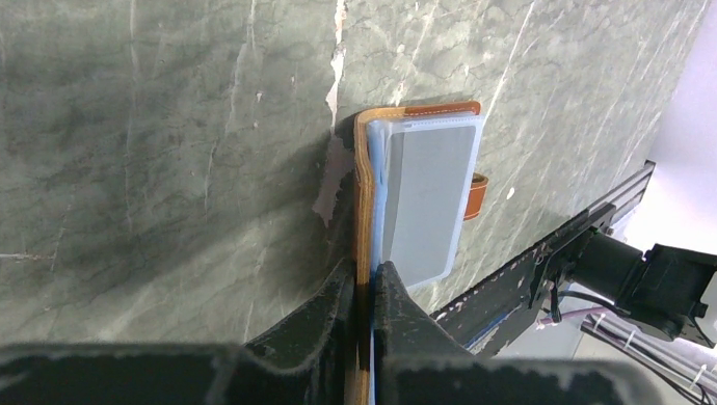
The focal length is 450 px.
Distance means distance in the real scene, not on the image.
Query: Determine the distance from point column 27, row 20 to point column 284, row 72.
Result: 67 mm
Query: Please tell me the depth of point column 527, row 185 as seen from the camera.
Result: 334 mm
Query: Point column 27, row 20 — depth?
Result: 100 mm
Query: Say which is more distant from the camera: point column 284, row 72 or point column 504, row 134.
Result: point column 504, row 134
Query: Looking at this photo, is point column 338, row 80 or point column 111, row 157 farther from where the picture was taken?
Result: point column 338, row 80
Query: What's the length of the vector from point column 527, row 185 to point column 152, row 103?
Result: 279 mm
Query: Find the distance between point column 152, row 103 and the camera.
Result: 124 mm
